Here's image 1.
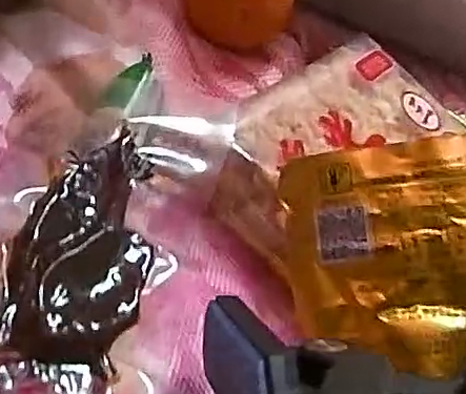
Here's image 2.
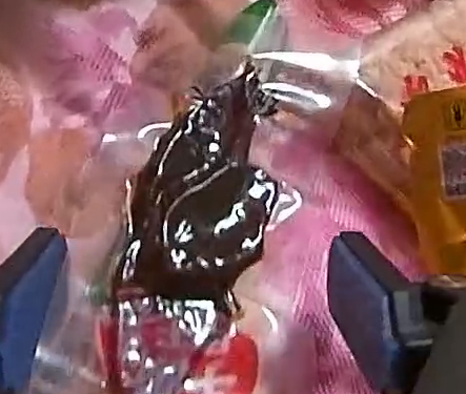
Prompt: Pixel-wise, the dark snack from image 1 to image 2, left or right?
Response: Right.

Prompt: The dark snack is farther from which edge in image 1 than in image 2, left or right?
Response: Right.

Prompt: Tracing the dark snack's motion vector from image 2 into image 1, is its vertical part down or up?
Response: Down.

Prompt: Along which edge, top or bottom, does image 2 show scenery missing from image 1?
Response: Bottom.

